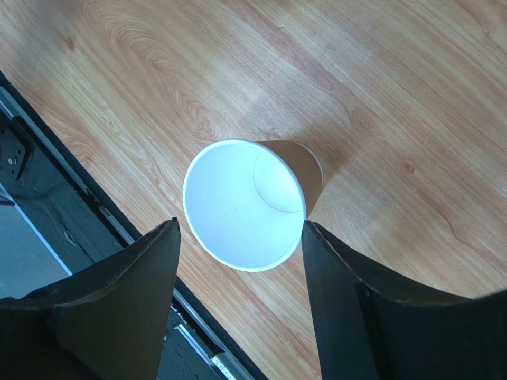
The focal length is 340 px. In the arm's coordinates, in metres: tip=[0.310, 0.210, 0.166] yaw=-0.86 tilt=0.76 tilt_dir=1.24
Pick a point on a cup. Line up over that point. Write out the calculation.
Cup: at (253, 181)
Where the gripper would land: (312, 176)
Error right in the picture ≈ -0.061 m
Error up in the picture ≈ -0.015 m
Picture right, in the arm's axes = (cos(yaw), sin(yaw)) = (cos(-0.86), sin(-0.86)) = (0.652, -0.758)
Picture up, in the arm's axes = (-sin(yaw), cos(yaw)) = (0.758, 0.652)
Move = error right × picture right + error up × picture up = -0.061 × (0.652, -0.758) + (-0.015) × (0.758, 0.652) = (-0.051, 0.036) m
Goal = tip + move = (0.310, 0.210) + (-0.051, 0.036) = (0.259, 0.246) m
Distance to move = √((-0.051)² + 0.036²) = 0.062 m
Lined up before moving (within 0.02 m)? 0.062 ≥ 0.02, so no
